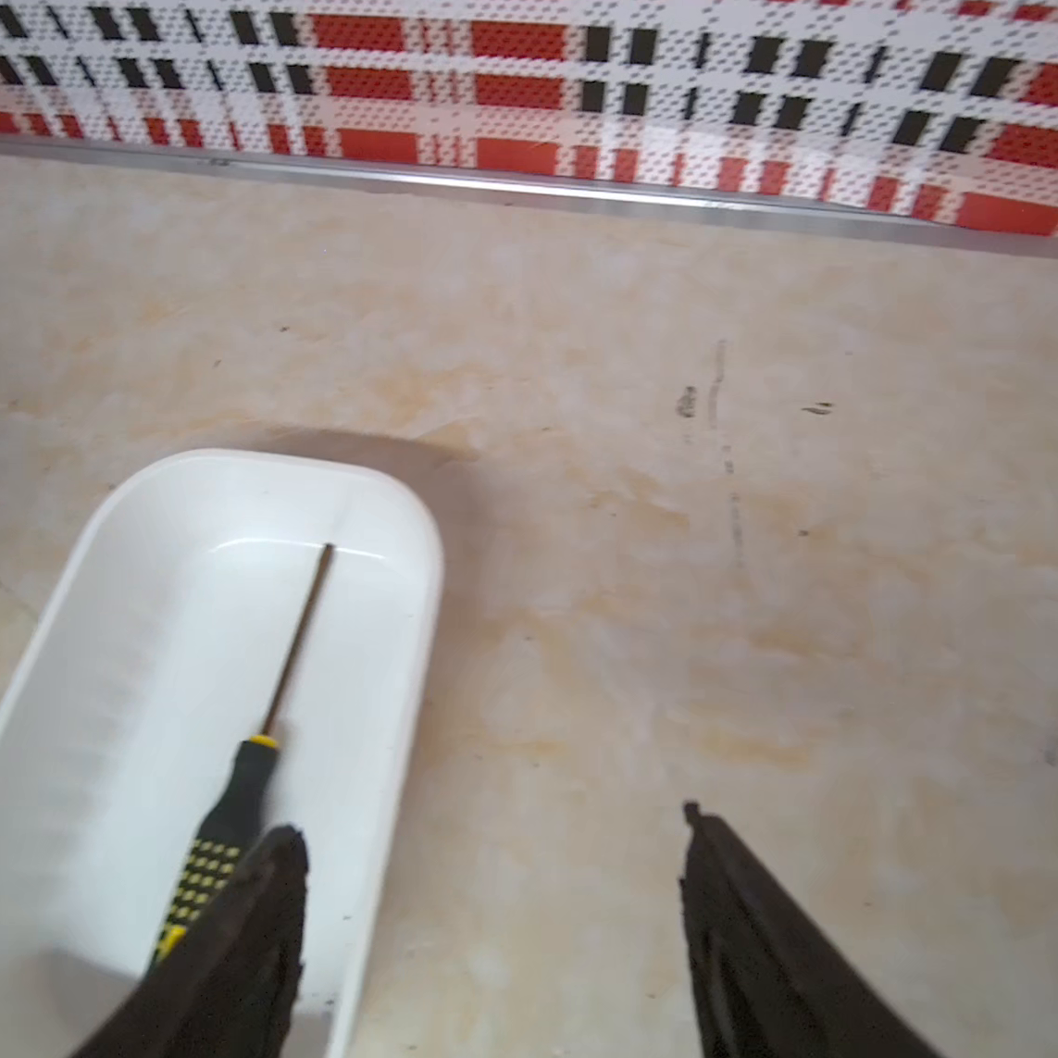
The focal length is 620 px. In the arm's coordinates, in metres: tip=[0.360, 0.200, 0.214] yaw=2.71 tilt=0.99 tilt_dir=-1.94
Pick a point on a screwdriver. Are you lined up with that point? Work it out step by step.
Screwdriver: pixel (226, 839)
Going straight down, the gripper lands at: (528, 905)
Gap right in the picture ≈ -0.134 m
Gap up in the picture ≈ 0.023 m
Picture right, in the arm's axes = (cos(yaw), sin(yaw)) = (cos(2.71), sin(2.71)) = (-0.908, 0.418)
Picture up, in the arm's axes = (-sin(yaw), cos(yaw)) = (-0.418, -0.908)
Move = gap right × picture right + gap up × picture up = -0.134 × (-0.908, 0.418) + 0.023 × (-0.418, -0.908) = (0.112, -0.077) m
New position = tip + move = (0.360, 0.200) + (0.112, -0.077) = (0.472, 0.123) m
Distance to move = √(0.112² + (-0.077)²) = 0.136 m
Lined up (within 0.02 m)? 0.136 ≥ 0.02, so no
